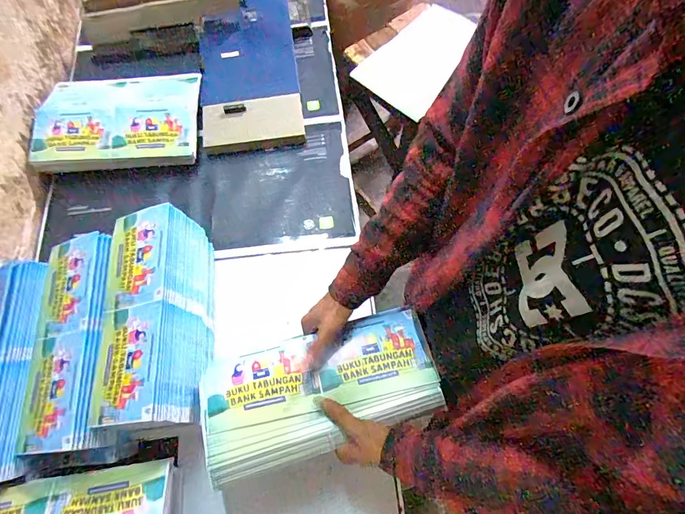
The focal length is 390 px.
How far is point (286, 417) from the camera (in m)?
0.51
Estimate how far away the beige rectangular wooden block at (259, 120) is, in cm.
80.7
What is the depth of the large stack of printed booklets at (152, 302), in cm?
60.3
